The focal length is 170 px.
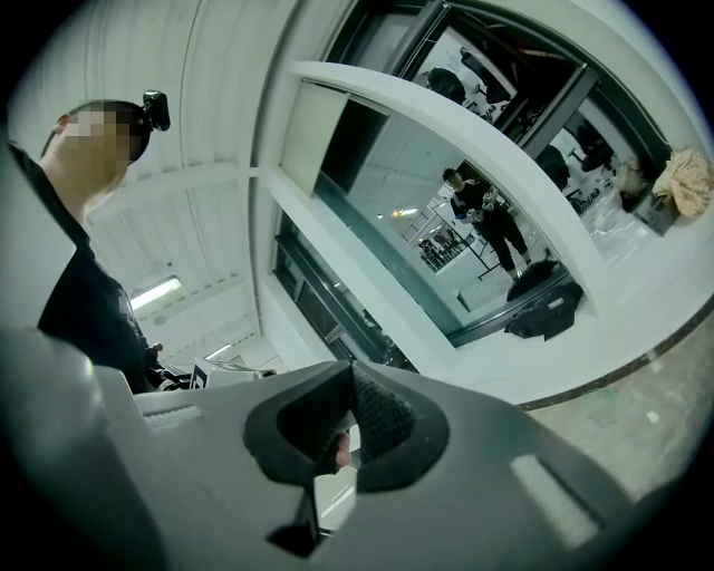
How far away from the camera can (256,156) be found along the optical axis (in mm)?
1188

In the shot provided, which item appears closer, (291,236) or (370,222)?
(370,222)

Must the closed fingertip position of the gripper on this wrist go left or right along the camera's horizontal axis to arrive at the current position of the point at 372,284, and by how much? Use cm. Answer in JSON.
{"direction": "right", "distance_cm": 9.8}

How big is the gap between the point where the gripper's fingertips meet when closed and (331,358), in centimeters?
230.4

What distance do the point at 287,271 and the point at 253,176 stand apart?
1.361 meters

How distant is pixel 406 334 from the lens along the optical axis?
2.976ft

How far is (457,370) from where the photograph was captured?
79.3cm

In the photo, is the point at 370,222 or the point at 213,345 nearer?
the point at 370,222

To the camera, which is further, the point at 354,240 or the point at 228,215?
the point at 228,215

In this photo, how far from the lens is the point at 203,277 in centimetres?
184.6

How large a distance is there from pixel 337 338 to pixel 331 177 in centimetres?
182.5

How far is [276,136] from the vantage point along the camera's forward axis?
1013 millimetres

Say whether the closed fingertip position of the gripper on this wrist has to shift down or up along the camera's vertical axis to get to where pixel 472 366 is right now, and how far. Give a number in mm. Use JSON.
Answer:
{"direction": "down", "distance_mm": 403}

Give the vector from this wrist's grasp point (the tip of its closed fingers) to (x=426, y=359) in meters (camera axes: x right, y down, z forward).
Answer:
(0.417, 0.405, 0.771)

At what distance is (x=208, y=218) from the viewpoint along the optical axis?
1.361 meters

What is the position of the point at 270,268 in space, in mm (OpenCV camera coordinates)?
(-1304, -190, 2406)

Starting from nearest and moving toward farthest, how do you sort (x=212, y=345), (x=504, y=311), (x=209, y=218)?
(x=504, y=311)
(x=209, y=218)
(x=212, y=345)

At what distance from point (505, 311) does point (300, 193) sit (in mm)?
1563

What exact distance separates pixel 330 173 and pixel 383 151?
1606mm

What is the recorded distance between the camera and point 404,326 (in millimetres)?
898

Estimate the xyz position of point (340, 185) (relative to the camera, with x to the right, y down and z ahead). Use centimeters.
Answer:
(-13.7, -86.7, 141.0)

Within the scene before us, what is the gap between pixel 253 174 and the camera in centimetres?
124.0

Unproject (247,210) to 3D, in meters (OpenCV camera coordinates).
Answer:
(-1.126, -0.731, 1.490)

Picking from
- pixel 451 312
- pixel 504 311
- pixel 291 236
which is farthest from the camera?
pixel 291 236

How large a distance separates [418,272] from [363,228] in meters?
0.566

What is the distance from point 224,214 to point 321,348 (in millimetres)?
2027

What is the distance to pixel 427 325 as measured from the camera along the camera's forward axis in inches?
36.92
